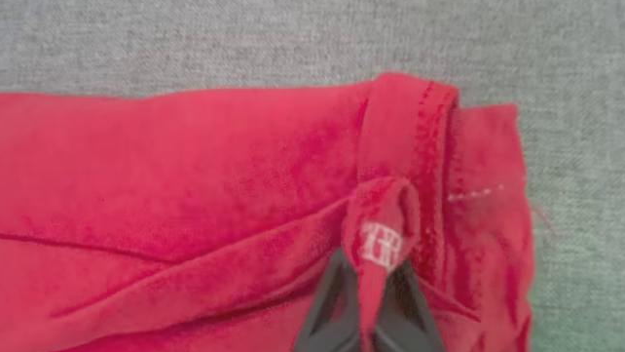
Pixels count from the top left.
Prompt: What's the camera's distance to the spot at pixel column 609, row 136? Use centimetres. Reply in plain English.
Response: 10.7 cm.

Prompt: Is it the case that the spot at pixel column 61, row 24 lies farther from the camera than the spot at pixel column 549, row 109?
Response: yes

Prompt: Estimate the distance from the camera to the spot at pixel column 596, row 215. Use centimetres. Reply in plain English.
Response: I'd say 10.5 cm.

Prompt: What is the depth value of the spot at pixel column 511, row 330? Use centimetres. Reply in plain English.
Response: I'd say 9.8 cm.

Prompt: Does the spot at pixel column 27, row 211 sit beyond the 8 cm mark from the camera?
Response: yes

